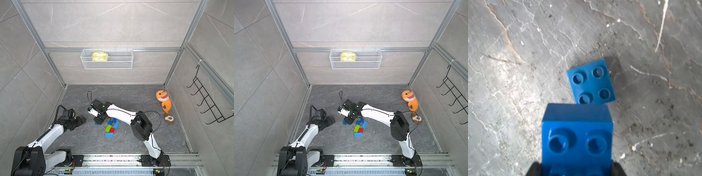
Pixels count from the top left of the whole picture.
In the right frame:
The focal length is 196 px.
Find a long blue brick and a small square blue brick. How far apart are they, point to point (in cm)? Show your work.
Long blue brick: pixel (576, 140), depth ≈ 8.9 cm
Small square blue brick: pixel (591, 81), depth ≈ 15.0 cm
Gap across the image ≈ 2.1 cm
Depth gap = 15.0 - 8.9 = 6.1 cm
Distance = sqrt(gap across the image^2 + depth gap^2) = sqrt(2.1^2 + 6.1^2) = 6.5 cm
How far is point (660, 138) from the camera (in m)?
0.167
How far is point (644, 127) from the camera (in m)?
0.168
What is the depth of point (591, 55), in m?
0.168
